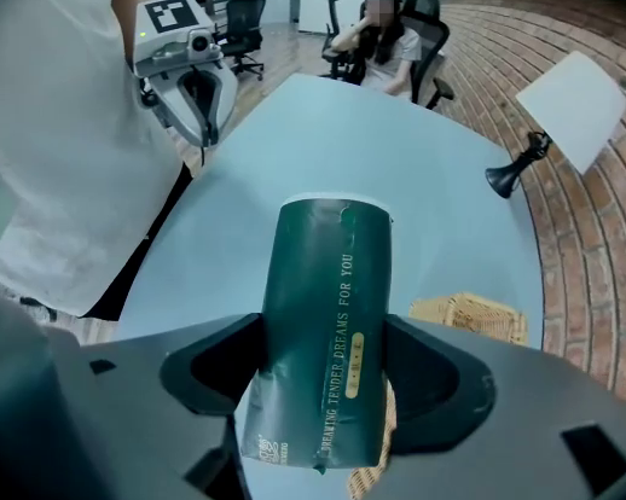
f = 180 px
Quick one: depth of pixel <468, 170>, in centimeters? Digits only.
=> 33.9
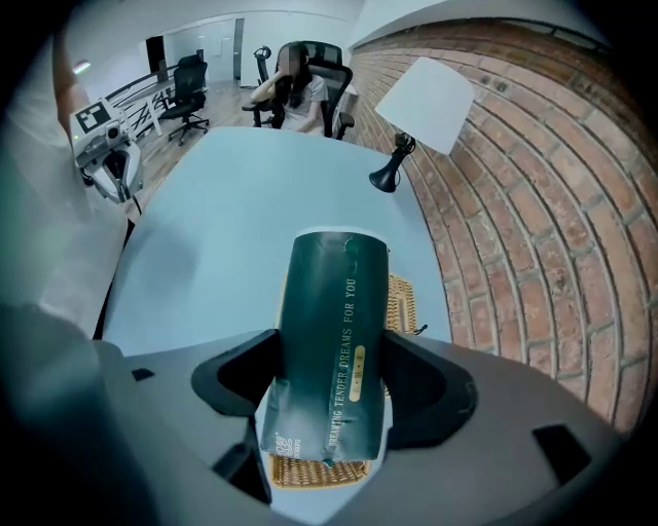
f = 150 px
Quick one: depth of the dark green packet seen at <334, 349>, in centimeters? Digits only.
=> 7.5
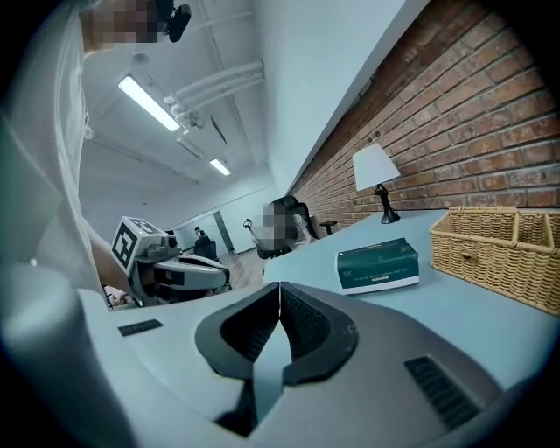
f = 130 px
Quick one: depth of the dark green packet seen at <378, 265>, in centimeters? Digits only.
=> 21.0
